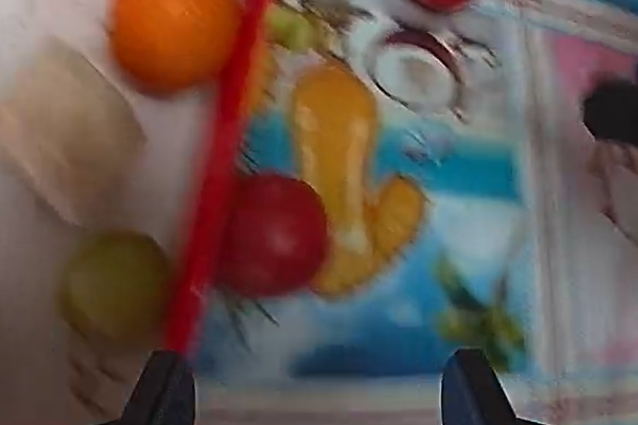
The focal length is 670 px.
Prompt: Should a rope on the green fruit at pixel 115,284 be pulled rightwards to centre it in the frame?
Response: yes

Prompt: Should a centred tool travel towards or away from the left side of the frame to grab the green fruit at pixel 115,284?
Response: towards

